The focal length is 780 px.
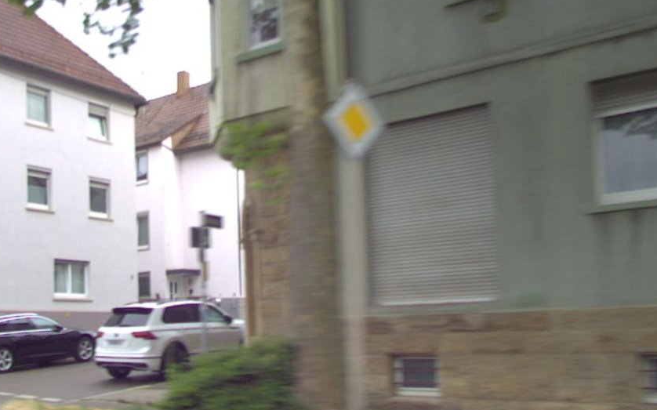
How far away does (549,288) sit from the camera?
10.9 meters

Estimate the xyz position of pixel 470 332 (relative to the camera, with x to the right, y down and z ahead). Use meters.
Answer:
(1.91, 1.73, 11.22)

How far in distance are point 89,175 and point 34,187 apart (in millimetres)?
2350

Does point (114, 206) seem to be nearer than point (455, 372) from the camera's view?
No

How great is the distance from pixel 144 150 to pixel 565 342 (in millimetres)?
27816

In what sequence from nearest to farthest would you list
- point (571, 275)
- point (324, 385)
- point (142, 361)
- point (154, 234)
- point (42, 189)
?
point (324, 385), point (571, 275), point (142, 361), point (42, 189), point (154, 234)

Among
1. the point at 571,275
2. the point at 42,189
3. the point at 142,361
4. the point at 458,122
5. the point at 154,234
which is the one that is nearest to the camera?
the point at 571,275

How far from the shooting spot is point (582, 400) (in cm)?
1043

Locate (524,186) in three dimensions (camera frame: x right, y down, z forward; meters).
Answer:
(2.53, -0.21, 11.16)

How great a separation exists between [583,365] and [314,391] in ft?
17.1

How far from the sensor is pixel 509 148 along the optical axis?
11354 millimetres

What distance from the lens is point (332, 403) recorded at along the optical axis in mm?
6373

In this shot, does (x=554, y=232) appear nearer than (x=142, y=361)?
Yes

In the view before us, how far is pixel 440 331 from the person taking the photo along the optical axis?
1145cm

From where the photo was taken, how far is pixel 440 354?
11374 millimetres

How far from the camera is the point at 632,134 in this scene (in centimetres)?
1113

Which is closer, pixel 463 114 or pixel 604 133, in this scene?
pixel 604 133

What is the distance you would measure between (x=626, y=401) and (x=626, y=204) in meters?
2.34

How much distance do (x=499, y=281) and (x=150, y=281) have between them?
2582cm

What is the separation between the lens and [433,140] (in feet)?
39.6

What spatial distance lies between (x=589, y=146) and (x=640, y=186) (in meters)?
0.82

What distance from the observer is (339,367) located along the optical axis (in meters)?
6.48

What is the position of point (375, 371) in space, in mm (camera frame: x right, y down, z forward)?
(321, 1156, 5666)
